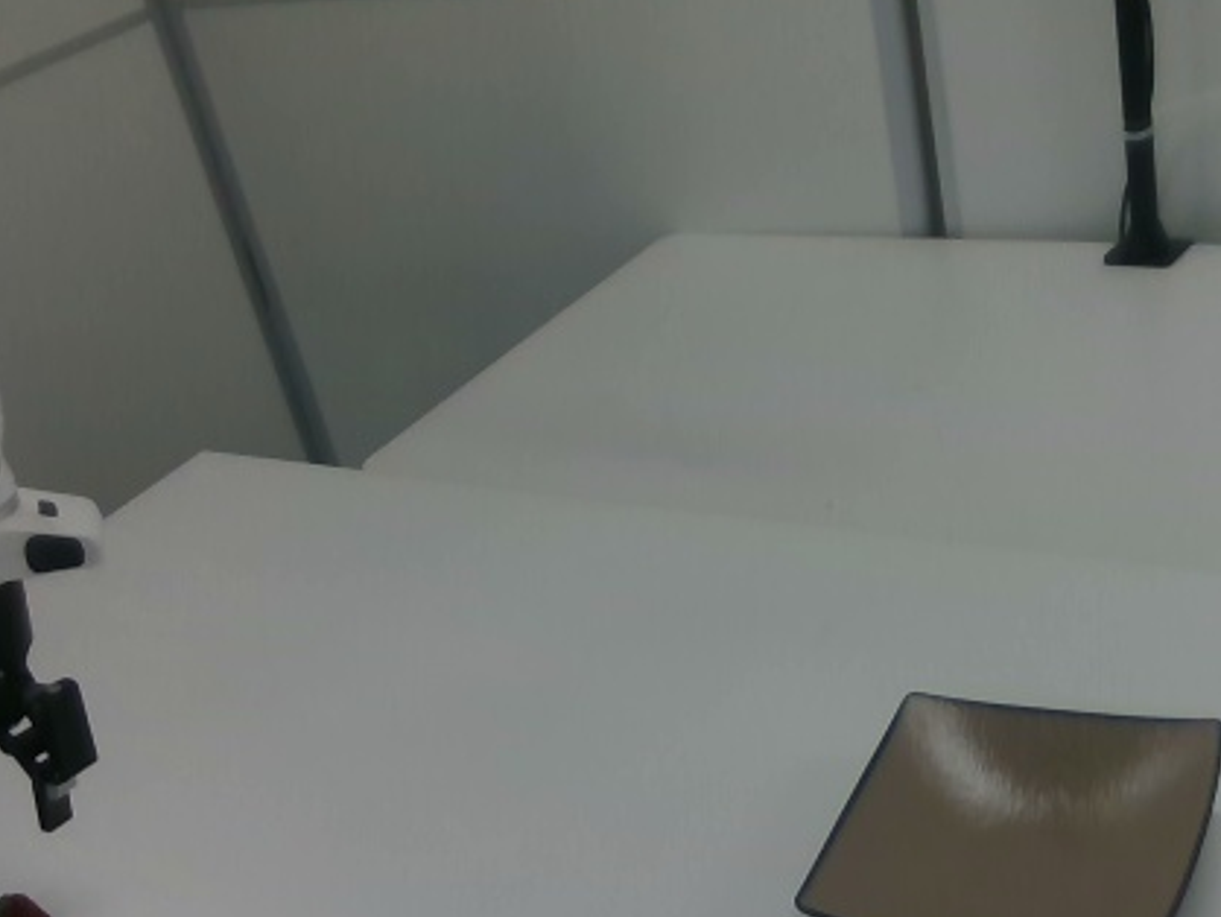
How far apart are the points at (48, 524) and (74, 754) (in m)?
0.149
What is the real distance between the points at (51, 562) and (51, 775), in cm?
14.0
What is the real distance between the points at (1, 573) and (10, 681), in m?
0.075
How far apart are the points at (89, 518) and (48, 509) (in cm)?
2.4
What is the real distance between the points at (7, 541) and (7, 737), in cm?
13.0
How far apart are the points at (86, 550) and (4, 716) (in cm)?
12.1
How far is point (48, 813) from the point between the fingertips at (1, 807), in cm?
5.1
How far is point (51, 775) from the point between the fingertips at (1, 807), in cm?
7.1
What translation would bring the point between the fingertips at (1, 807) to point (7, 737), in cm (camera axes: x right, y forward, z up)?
2.8, -5.7, 4.9
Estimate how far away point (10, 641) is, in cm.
107.1
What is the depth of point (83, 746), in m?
1.098
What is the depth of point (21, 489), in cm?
108.3
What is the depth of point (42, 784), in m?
1.105
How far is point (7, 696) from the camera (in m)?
1.079
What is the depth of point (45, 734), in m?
1.077
